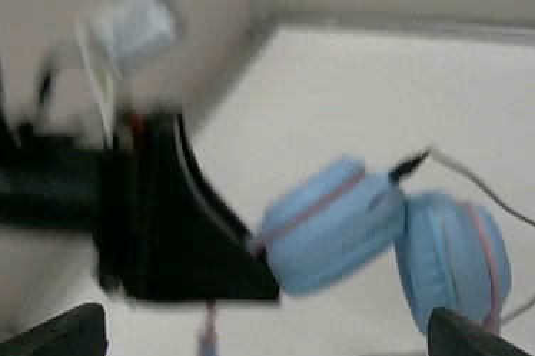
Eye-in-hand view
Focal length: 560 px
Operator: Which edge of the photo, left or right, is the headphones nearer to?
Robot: right
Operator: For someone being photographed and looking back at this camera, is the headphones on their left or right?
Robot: left
